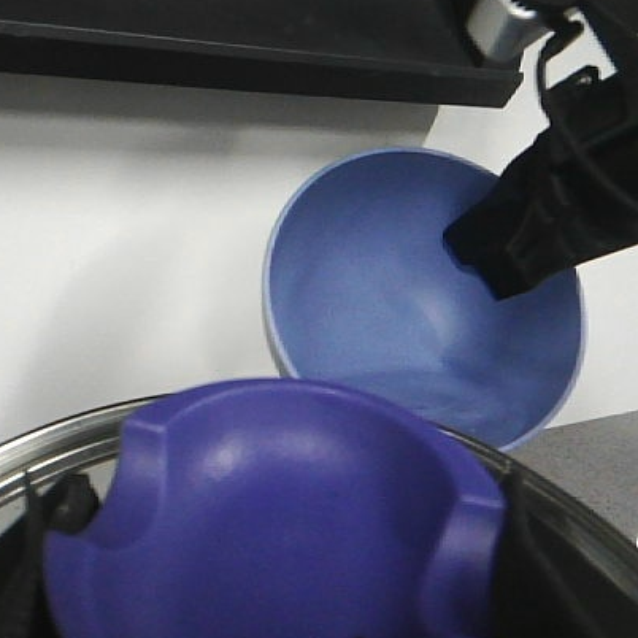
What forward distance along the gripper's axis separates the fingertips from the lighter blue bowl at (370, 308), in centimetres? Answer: 24.4 cm
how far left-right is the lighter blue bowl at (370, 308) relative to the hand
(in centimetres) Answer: 4.4 cm right
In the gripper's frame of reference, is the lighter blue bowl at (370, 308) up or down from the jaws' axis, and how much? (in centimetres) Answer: 5.4 cm down
